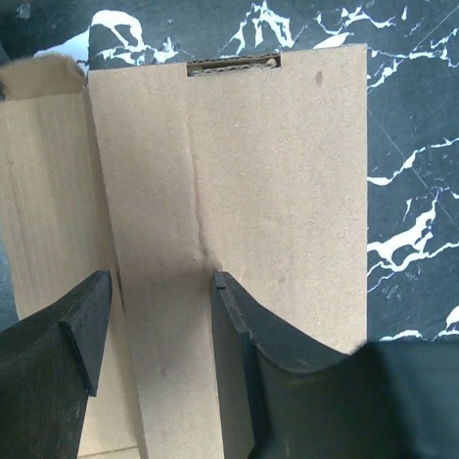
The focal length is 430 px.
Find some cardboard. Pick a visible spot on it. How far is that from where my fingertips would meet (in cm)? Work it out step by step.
Where the fingertips would meet: at (157, 278), depth ≈ 14.9 cm
Cardboard: at (232, 170), depth ≈ 14.0 cm
Forward = object depth − fingertip depth = 14.0 − 14.9 = -0.9 cm
Right of the fingertips ≈ 2.5 cm
Down from the fingertips ≈ -3.7 cm
Distance = √(forward² + right² + down²) = √((-0.9)² + 2.5² + (-3.7)²) = 4.6 cm
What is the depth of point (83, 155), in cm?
17.9
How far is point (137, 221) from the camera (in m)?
0.142
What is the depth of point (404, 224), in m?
0.210
